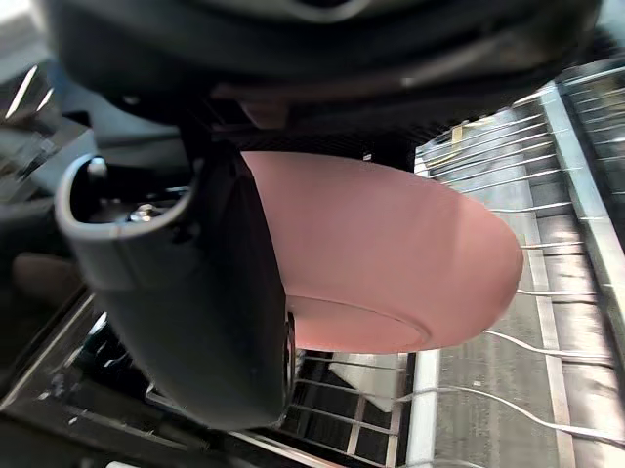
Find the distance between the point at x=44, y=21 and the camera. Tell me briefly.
Roughly 0.040 m.
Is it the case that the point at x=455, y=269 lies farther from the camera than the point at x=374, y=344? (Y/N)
N
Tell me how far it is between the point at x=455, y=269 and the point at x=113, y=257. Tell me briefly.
Around 0.101 m.
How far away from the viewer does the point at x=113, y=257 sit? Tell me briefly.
0.045 m, roughly.
